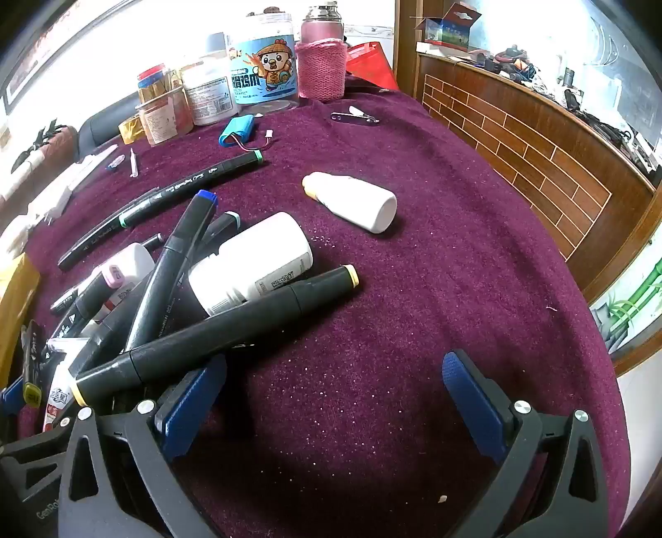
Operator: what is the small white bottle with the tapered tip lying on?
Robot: a dark purple cloth
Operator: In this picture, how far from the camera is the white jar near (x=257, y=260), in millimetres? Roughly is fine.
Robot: 112 mm
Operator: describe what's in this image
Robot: A gripper with blue pads reaches over a table covered in dark purple cloth, with black markers, white bottles and several jars on it.
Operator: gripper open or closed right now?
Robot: open
